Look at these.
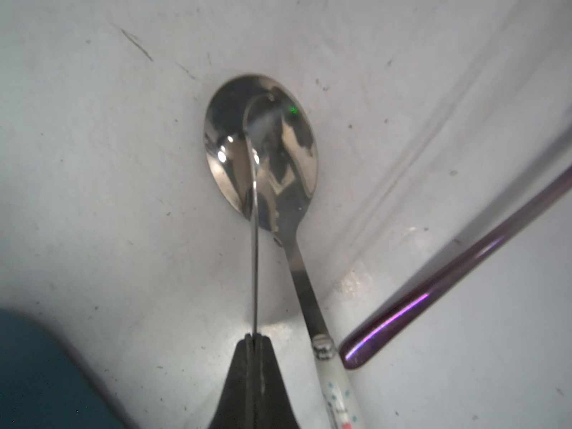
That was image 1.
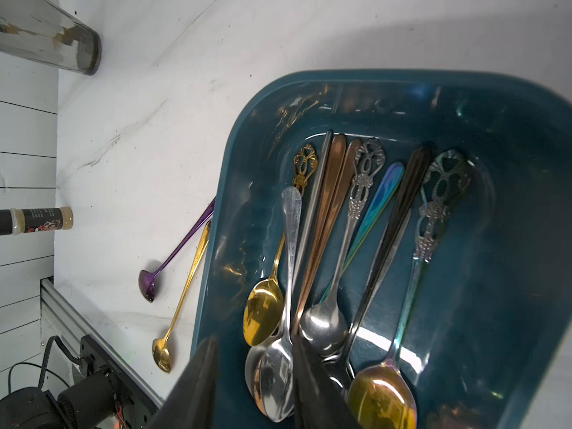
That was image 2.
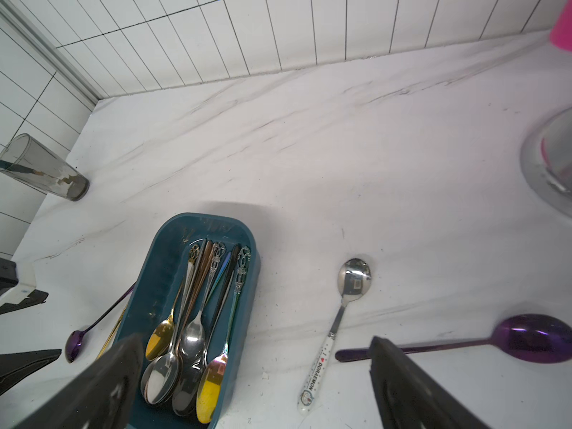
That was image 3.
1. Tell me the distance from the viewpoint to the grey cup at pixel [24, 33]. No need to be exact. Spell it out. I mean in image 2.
twenty-four centimetres
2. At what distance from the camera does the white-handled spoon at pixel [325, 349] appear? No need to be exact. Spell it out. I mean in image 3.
twenty-nine centimetres
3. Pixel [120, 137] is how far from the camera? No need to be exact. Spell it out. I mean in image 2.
thirty-one centimetres
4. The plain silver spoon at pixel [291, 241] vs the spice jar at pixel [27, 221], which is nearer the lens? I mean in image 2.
the plain silver spoon
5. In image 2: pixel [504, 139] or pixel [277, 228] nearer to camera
pixel [504, 139]
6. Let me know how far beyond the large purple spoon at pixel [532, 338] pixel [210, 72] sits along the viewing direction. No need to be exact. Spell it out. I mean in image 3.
thirty-one centimetres
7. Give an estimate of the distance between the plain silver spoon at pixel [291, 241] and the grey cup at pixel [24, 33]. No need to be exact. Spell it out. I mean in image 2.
thirty-nine centimetres
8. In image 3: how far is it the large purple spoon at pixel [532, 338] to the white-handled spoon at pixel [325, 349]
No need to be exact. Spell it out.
nineteen centimetres
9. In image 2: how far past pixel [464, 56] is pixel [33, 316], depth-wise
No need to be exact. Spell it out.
thirty centimetres
